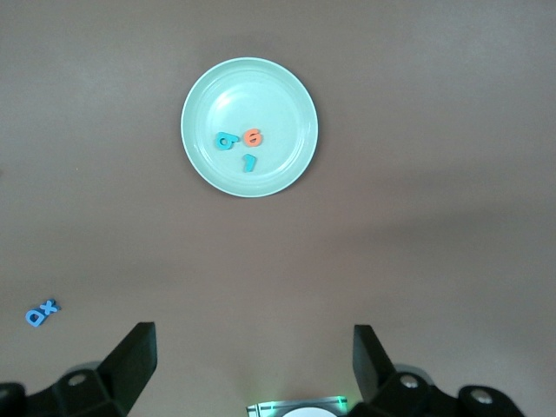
Q: Point column 326, row 382 farther than point column 252, row 202 by? [mm] Tell me briefly.
A: by 98 mm
